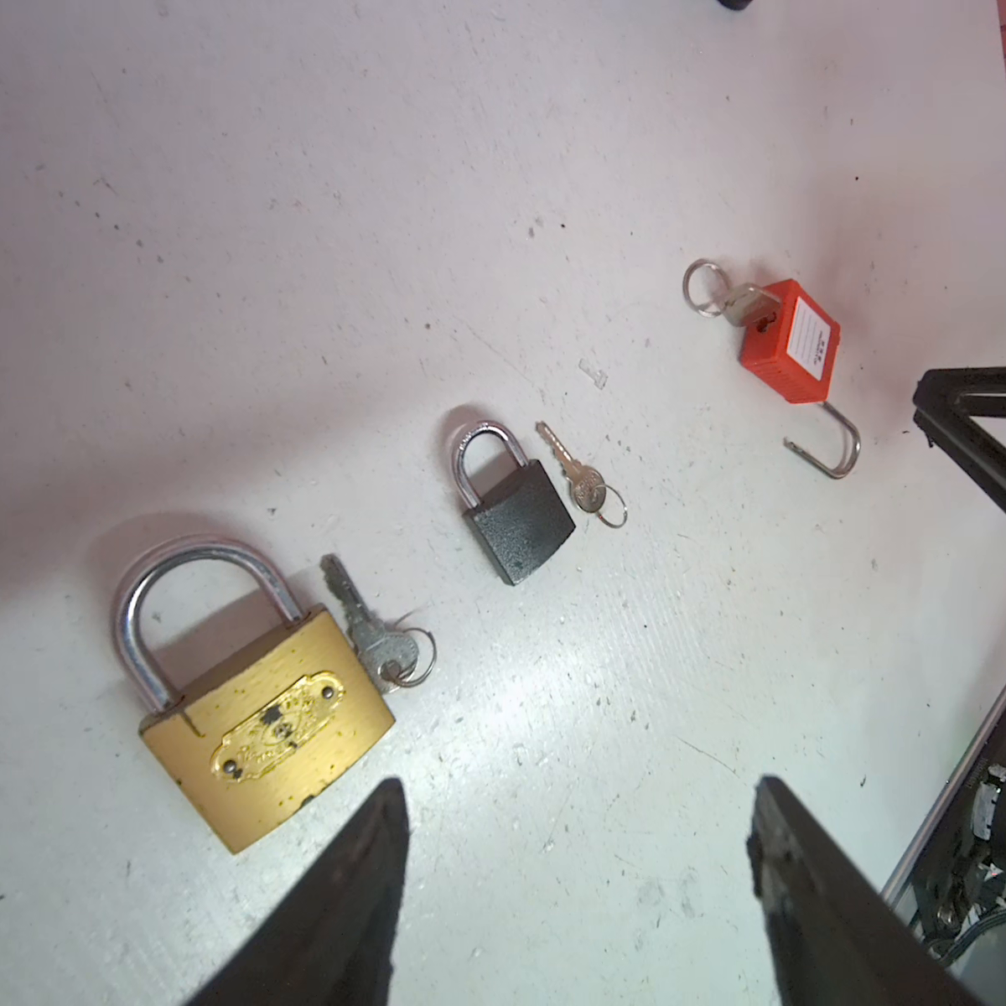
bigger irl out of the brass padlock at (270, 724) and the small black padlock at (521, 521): the brass padlock
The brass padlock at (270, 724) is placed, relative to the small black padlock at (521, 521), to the left in this shot.
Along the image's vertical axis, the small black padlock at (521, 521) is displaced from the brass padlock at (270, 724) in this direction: up.
